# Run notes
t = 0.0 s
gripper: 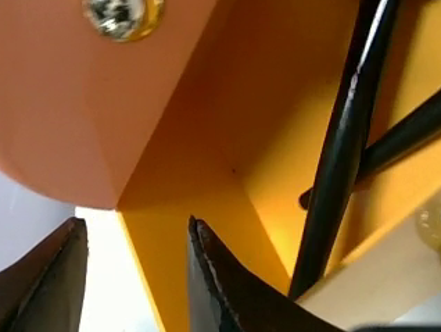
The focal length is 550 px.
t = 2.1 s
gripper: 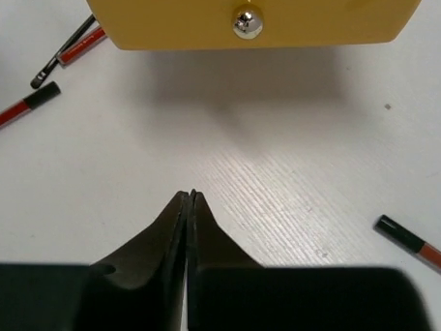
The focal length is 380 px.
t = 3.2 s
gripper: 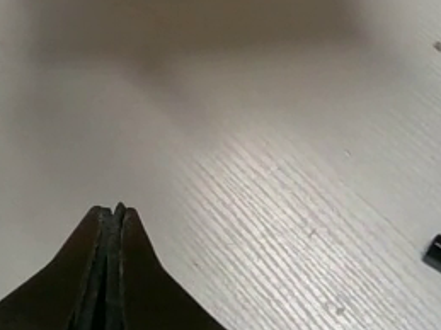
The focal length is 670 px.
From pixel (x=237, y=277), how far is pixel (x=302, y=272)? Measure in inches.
1.3 in
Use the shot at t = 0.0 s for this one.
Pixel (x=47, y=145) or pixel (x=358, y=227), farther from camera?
pixel (x=358, y=227)
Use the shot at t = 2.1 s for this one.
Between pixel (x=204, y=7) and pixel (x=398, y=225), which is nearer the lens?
pixel (x=204, y=7)
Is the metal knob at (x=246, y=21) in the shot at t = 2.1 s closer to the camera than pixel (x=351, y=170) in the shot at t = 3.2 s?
yes
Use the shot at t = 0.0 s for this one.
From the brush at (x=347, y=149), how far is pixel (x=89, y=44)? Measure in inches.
3.8 in
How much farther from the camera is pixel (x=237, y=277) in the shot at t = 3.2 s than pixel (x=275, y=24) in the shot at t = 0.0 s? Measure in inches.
3.8 in
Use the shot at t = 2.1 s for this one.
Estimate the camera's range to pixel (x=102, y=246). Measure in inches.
13.9 in
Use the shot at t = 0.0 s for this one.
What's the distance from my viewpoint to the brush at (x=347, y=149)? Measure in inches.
7.8 in
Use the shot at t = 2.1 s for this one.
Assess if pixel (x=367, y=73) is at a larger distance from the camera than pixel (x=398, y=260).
yes
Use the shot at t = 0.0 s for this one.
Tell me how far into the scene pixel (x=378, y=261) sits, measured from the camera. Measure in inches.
5.5 in
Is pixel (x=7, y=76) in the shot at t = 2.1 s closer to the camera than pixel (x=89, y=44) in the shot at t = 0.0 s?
no
